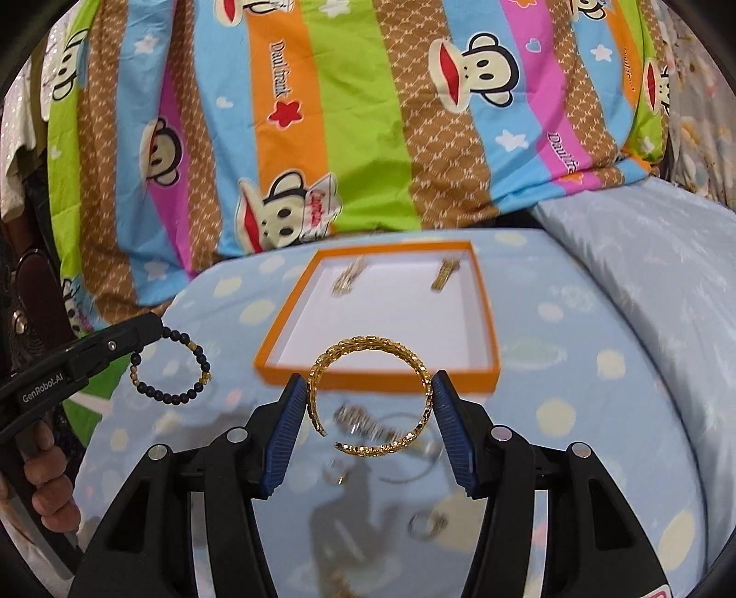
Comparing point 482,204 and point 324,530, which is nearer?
point 324,530

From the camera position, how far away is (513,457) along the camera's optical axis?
0.206ft

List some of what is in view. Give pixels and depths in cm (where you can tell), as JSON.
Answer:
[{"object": "orange-rimmed white tray", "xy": [377, 379], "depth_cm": 22.0}, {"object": "pale blue pillow", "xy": [644, 275]}]

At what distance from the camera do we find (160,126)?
44.2 cm

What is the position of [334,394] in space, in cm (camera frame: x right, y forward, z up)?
(-3.1, 23.7, -7.4)

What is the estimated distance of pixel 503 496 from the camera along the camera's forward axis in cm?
5.1

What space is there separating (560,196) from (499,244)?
0.610 ft

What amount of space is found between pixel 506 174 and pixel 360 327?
1.234ft

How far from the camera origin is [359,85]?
1.392 feet

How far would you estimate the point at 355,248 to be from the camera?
1.242 ft

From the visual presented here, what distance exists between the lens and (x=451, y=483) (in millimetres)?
161

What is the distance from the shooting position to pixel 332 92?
432mm

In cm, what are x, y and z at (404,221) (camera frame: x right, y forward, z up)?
(5.8, 46.6, 14.9)

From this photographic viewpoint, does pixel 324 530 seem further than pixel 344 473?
No

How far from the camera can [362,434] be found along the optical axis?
8.05 inches

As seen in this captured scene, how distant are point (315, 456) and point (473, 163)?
49.6cm

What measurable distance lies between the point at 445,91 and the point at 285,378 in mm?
557
